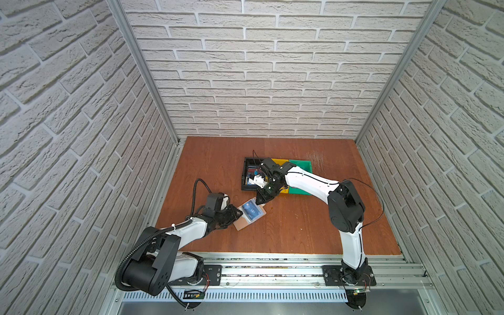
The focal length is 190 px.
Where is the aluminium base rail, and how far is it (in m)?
(238, 273), 0.770 m
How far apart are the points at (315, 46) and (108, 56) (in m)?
0.83
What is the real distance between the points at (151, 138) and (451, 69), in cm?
129.5
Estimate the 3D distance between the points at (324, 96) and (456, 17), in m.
0.53
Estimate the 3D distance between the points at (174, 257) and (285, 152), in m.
0.87
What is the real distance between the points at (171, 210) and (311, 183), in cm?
70.9
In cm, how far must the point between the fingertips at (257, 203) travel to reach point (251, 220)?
8.9
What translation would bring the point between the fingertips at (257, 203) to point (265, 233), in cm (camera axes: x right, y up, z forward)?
3.6, -13.3, -1.7
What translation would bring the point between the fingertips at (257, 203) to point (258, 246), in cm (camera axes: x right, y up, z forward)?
0.6, -17.4, -5.1
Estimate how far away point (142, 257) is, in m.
0.43
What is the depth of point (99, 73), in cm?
65.1
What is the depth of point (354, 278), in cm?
66.0
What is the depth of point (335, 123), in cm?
119.7
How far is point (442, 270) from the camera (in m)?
0.70
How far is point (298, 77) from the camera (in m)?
0.97
